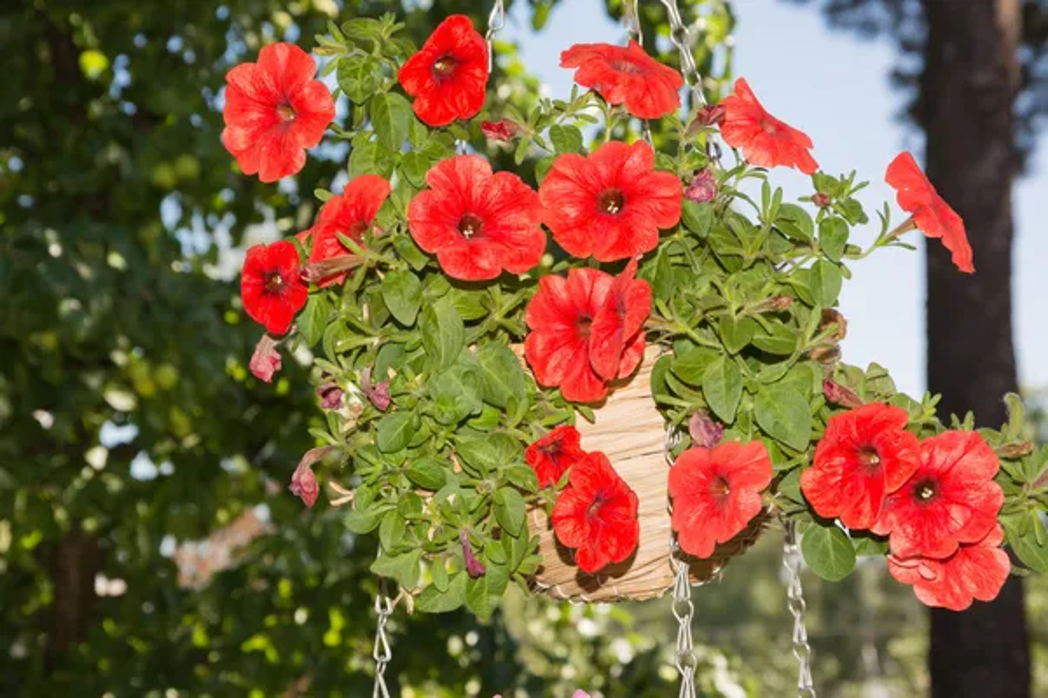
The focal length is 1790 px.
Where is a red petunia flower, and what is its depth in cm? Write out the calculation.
Position in the image: (610, 201)
Edge pixels: (545, 206), (682, 194)
Span in the image = √((682 − 545)² + (206 − 194)²) = 138 px
True span ≈ 7.1 cm
Depth = focal length × true span / span in the image = 1790 × 7.1 / 138 = 92.1 cm
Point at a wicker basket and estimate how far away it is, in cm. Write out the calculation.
Position in the image: (648, 480)
Edge pixels: (619, 599), (648, 348)
Span in the image = √((648 − 619)² + (599 − 348)²) = 253 px
True span ≈ 13.7 cm
Depth = focal length × true span / span in the image = 1790 × 13.7 / 253 = 96.9 cm
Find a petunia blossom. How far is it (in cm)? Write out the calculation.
Position in the image: (275, 112)
Edge pixels: (261, 178), (290, 44)
Span in the image = √((290 − 261)² + (178 − 44)²) = 137 px
True span ≈ 7.6 cm
Depth = focal length × true span / span in the image = 1790 × 7.6 / 137 = 99.3 cm
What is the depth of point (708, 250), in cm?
97.2
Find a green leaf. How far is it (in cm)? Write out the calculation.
Position in the image: (442, 334)
Edge pixels: (441, 299), (444, 369)
Span in the image = √((444 − 441)² + (369 − 299)²) = 70 px
True span ≈ 3.7 cm
Depth = focal length × true span / span in the image = 1790 × 3.7 / 70 = 94.6 cm
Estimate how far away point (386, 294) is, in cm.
95.4
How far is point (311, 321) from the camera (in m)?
0.983
